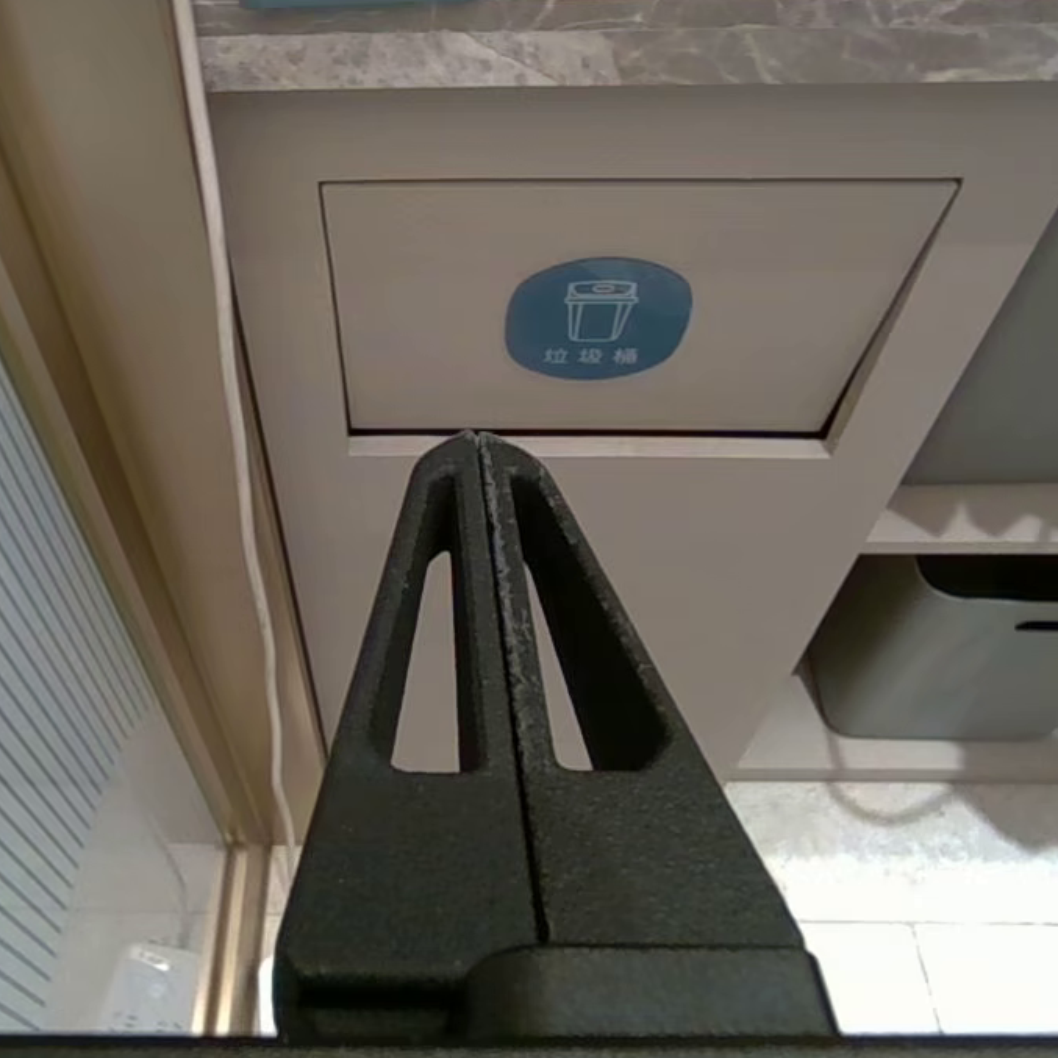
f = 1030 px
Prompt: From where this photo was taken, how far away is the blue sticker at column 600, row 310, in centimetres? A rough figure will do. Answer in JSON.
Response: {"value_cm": 56}

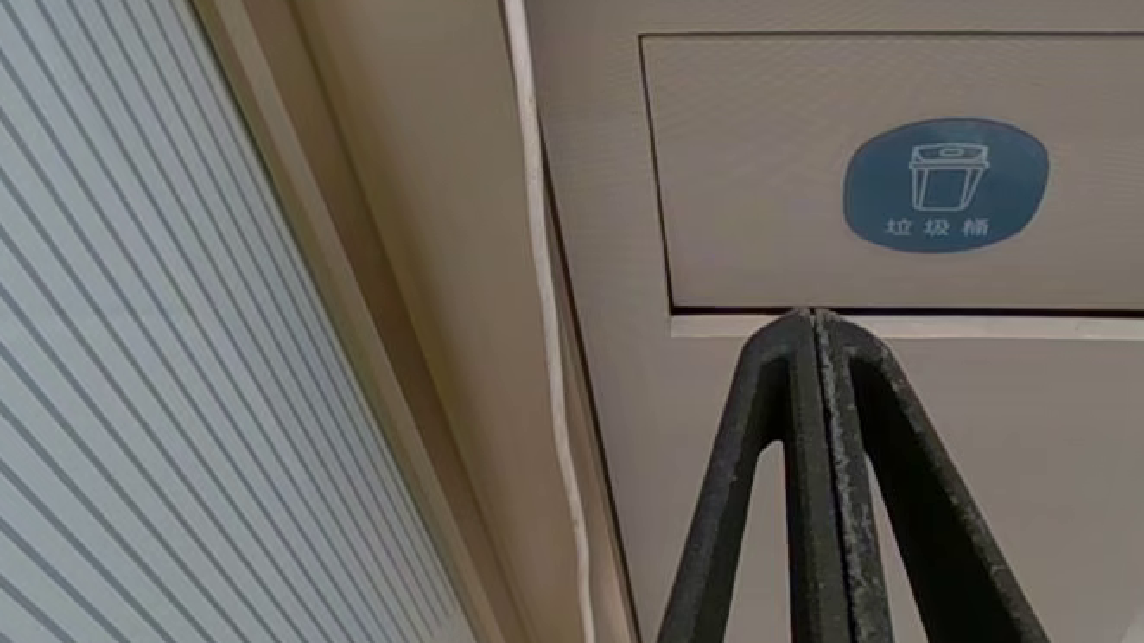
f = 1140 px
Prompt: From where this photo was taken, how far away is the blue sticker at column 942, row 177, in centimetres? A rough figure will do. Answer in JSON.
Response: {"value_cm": 56}

